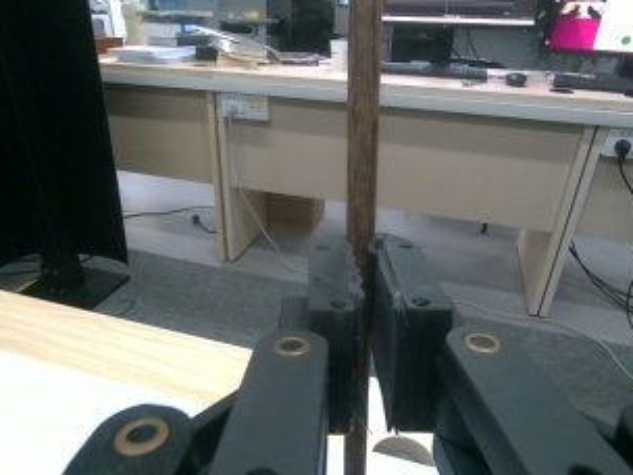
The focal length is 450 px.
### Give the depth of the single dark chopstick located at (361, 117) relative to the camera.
approx. 0.09 m

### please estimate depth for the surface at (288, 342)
approx. 0.07 m

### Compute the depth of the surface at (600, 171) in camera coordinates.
approx. 1.32 m

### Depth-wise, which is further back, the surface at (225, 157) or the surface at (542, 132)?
the surface at (225, 157)

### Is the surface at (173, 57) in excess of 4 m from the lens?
no

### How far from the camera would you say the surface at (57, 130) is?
approx. 1.34 m

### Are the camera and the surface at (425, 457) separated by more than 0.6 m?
no

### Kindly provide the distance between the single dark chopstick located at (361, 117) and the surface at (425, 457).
approx. 0.33 m

